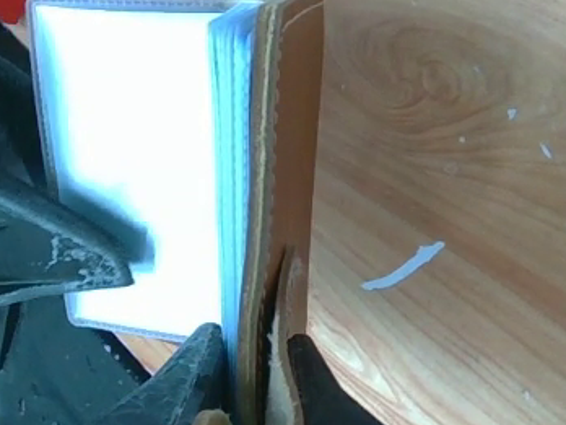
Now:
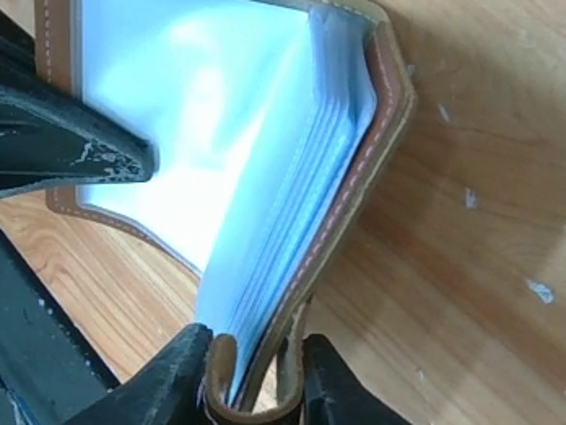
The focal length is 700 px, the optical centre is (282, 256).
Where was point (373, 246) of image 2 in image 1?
[474, 276]
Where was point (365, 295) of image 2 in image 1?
[466, 322]
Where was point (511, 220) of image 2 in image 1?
out of view
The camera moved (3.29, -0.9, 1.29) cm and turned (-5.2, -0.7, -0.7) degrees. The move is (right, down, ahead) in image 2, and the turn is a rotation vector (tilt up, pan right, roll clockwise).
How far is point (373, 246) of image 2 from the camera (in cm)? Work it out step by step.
Same point in image 1: (474, 276)
Lens distortion: small
Corrected for the turn = (474, 276) rotated by (5.2, 0.7, 0.7) degrees = (484, 215)
Disparity in x = 484 - 373 = 111 px
Pixels from centre = 484 - 282 = 202 px
Depth = (focal length × move right - pixels from centre × move ahead) / disparity = (700 × 3.29 - 202 × 1.29) / 111 = (2303 - 260.58) / 111 = 2042.42 / 111 = 18.4 cm
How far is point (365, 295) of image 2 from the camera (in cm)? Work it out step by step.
Same point in image 1: (466, 322)
Lens distortion: small
Corrected for the turn = (466, 322) rotated by (5.2, 0.7, 0.7) degrees = (474, 261)
Disparity in x = 474 - 365 = 109 px
Pixels from centre = 474 - 282 = 192 px
Depth = (focal length × move right - pixels from centre × move ahead) / disparity = (700 × 3.29 - 192 × 1.29) / 109 = (2303 - 247.68) / 109 = 2055.32 / 109 = 18.9 cm
